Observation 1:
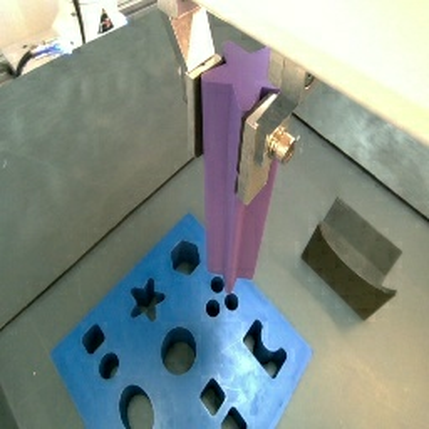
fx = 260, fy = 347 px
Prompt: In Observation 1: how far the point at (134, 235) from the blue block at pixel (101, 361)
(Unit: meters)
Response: roughly 0.173m

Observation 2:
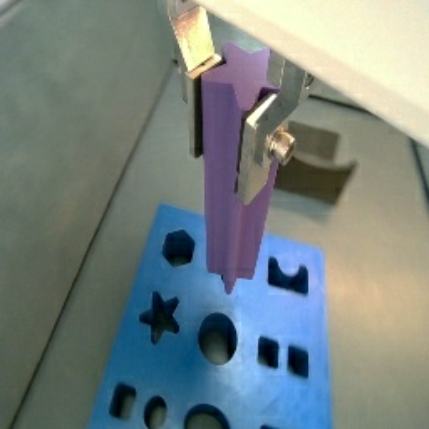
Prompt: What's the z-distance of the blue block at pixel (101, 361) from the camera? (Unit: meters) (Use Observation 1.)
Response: roughly 0.313m

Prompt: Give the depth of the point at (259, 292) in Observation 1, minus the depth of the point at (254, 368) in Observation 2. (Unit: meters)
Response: 0.086m

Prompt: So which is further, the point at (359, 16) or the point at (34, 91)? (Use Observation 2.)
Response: the point at (34, 91)

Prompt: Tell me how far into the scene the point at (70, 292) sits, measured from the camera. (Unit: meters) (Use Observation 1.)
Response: roughly 0.399m

